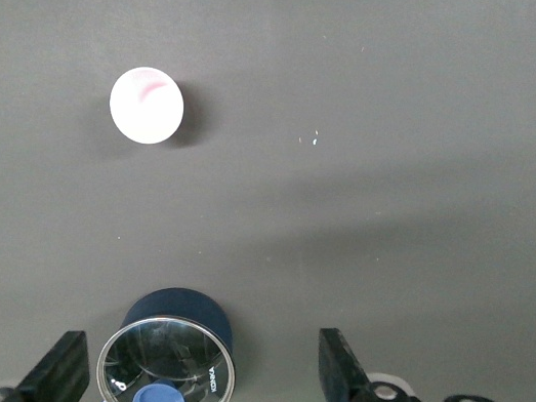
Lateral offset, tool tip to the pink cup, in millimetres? That's 91 mm to the left.
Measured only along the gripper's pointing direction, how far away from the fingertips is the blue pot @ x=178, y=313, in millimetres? 316 mm.
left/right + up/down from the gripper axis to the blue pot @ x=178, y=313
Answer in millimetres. Move the gripper 53 mm to the left and 99 mm down.
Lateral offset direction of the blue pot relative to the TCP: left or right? Confirmed: left.
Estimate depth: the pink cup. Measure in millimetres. Close to 478 mm.
